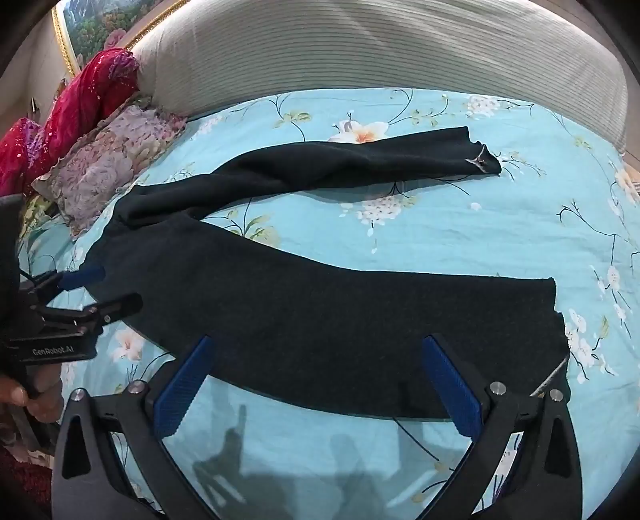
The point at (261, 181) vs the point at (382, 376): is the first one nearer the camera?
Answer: No.
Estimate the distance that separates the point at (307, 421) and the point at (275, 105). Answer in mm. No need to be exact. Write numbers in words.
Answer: Four hundred ninety-six millimetres.
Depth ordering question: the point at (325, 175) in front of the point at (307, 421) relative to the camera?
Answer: No.
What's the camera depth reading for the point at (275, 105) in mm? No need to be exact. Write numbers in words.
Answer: Four hundred one millimetres.
